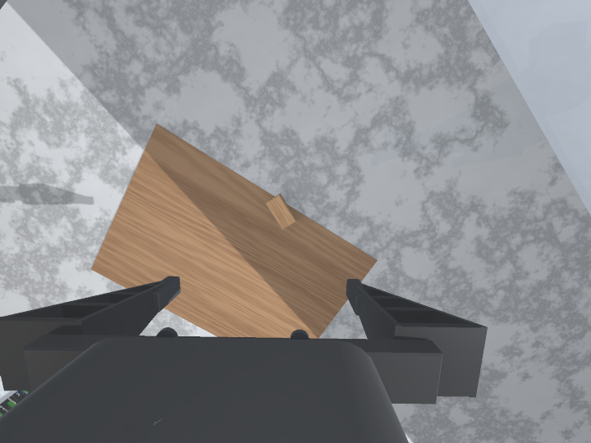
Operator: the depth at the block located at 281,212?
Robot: The block located at 281,212 sits about 28.5 cm away.
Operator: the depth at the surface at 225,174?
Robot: The surface at 225,174 sits about 29.5 cm away.
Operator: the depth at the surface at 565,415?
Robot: The surface at 565,415 sits about 37.2 cm away.
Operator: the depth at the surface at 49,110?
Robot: The surface at 49,110 sits about 28.4 cm away.
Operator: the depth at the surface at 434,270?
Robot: The surface at 434,270 sits about 32.1 cm away.
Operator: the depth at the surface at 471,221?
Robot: The surface at 471,221 sits about 30.5 cm away.
